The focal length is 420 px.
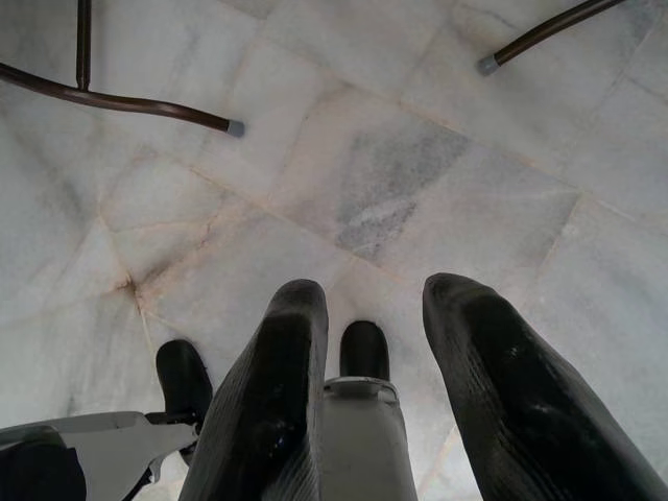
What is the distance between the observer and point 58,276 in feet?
2.35

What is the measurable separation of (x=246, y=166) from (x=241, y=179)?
0.89 inches

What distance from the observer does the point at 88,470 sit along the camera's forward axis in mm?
375

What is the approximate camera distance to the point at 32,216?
0.74m

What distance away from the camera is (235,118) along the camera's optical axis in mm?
718

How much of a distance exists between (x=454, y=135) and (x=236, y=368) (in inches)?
25.99

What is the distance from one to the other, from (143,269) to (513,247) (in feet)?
1.92

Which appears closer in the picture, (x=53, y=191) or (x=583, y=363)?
(x=583, y=363)

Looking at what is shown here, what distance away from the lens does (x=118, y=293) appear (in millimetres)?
697

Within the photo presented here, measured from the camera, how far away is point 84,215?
72.6 centimetres

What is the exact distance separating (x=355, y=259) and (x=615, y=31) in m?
0.54

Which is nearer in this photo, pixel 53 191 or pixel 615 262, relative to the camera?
pixel 615 262

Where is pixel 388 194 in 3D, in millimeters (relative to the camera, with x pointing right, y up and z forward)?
(83, 86, 667)

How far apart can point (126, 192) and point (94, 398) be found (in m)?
0.34

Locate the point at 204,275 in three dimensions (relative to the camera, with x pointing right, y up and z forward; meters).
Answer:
(-0.212, -0.040, 0.684)

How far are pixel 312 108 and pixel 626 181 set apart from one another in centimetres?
49.4

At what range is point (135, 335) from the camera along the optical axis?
683 mm

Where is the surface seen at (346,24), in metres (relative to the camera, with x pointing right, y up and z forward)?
(0.017, 0.383, 0.717)

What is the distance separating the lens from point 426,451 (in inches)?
24.08

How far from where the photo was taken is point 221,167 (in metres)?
0.71

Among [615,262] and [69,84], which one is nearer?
[615,262]
